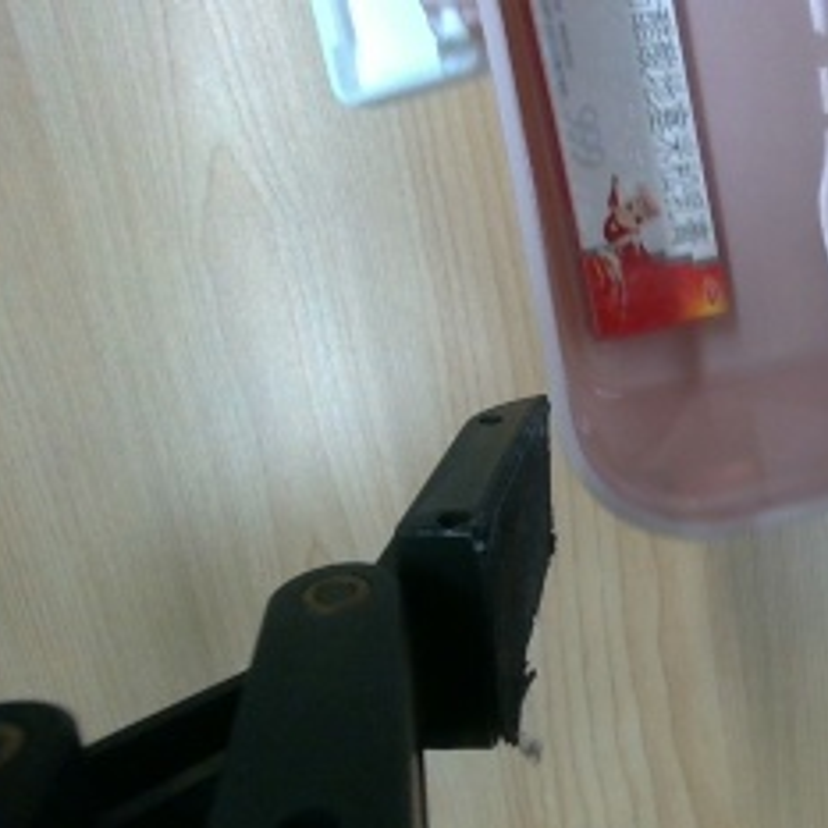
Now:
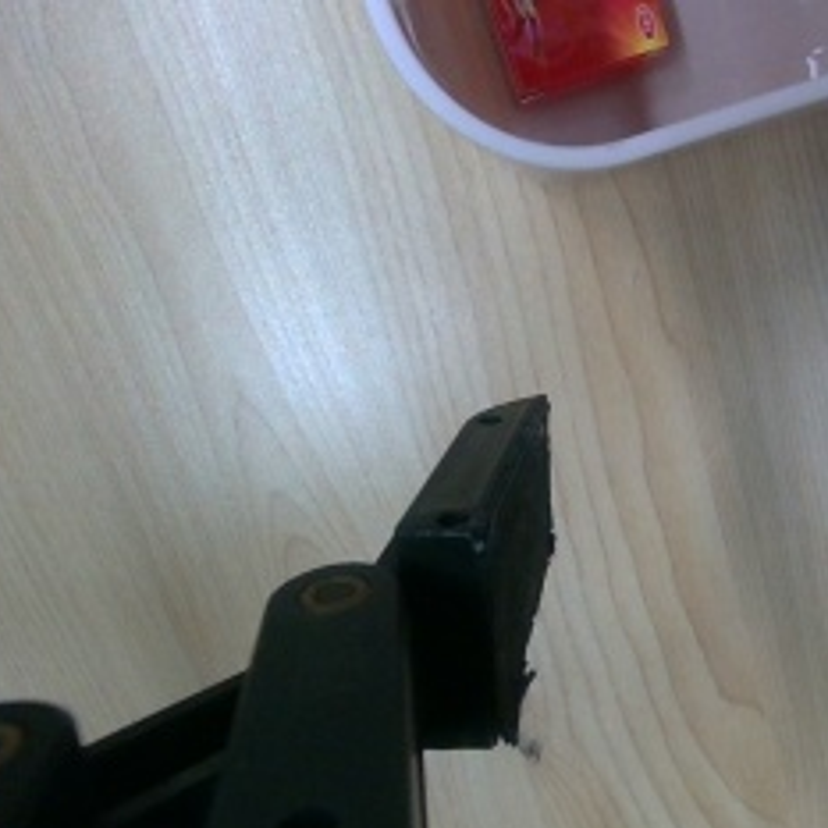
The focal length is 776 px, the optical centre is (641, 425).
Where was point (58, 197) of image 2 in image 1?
[186, 364]
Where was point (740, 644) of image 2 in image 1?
[723, 791]
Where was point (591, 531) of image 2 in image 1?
[605, 683]
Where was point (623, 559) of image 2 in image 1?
[630, 709]
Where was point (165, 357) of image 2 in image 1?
[255, 504]
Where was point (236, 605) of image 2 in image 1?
hidden
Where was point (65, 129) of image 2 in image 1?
[203, 310]
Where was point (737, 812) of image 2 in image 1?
out of view
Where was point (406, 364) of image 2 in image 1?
hidden
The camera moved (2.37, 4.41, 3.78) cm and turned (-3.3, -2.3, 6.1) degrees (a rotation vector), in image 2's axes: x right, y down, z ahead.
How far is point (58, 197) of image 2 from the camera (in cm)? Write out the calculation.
Match in image 1: (186, 364)
Lens distortion: small
With the camera's turn undone = (186, 364) rotated by (3.3, 2.3, -6.1) degrees = (219, 367)
Shift in y = 367 - 197 = 170 px
Pixels from centre = 367 - 425 = -58 px
Depth = (focal length * move down - pixels from centre * move ahead) / shift = (776 * 4.41 - (-58) * 3.78) / 170 = (3422.16 - (-219.24)) / 170 = 3641.4 / 170 = 21.4 cm
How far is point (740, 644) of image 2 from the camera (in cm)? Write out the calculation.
Match in image 1: (723, 791)
Lens distortion: small
With the camera's turn undone = (723, 791) rotated by (3.3, 2.3, -6.1) degrees = (788, 728)
Shift in y = 728 - 644 = 84 px
Pixels from centre = 728 - 425 = 303 px
Depth = (focal length * move down - pixels from centre * move ahead) / shift = (776 * 4.41 - 303 * 3.78) / 84 = (3422.16 - 1145.34) / 84 = 2276.82 / 84 = 27.1 cm
